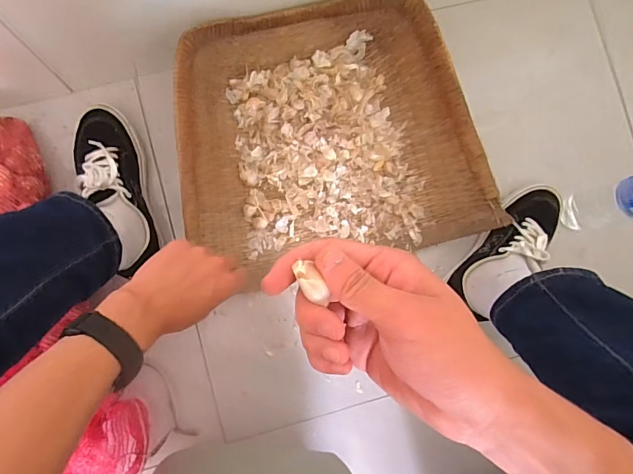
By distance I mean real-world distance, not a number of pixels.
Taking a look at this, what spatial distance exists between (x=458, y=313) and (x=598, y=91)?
0.748 meters

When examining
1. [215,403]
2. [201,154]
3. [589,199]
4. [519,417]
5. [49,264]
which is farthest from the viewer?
[589,199]

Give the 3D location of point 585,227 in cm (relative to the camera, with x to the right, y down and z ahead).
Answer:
(44.1, -1.5, 71.9)

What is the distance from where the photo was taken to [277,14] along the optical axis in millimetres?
583

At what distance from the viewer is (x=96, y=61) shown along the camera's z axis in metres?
0.601

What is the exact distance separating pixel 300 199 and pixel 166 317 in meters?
0.328

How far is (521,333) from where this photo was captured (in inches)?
20.36

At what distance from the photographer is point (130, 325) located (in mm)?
340

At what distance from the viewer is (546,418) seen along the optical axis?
206mm

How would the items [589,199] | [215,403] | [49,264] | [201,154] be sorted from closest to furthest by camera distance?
1. [49,264]
2. [201,154]
3. [215,403]
4. [589,199]

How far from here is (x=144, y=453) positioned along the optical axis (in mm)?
571

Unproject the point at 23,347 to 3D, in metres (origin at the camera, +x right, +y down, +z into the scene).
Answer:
(-0.252, 0.095, 0.339)

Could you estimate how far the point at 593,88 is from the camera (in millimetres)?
768

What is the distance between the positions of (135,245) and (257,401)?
0.997 ft

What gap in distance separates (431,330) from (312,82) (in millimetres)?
514

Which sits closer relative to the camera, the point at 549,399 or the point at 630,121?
the point at 549,399

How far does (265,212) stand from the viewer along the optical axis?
25.06 inches

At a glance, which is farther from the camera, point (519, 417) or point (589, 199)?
point (589, 199)

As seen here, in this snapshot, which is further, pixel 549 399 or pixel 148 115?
pixel 148 115

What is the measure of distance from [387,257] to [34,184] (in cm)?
52.8

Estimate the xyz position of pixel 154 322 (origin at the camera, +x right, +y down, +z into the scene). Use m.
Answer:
(-0.146, 0.076, 0.361)

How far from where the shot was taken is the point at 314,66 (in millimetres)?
657

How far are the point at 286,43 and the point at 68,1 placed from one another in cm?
29.2
